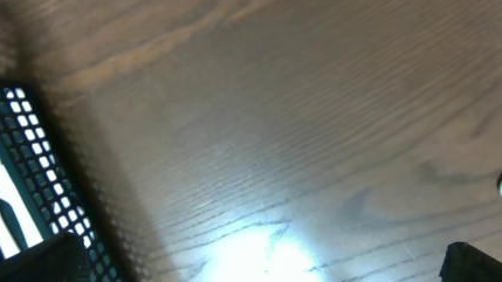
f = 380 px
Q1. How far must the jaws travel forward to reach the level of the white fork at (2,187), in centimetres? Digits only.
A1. 21.1

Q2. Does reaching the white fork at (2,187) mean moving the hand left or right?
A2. left

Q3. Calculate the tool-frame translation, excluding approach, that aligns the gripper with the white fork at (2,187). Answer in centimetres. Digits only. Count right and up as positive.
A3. -23.2, -11.7

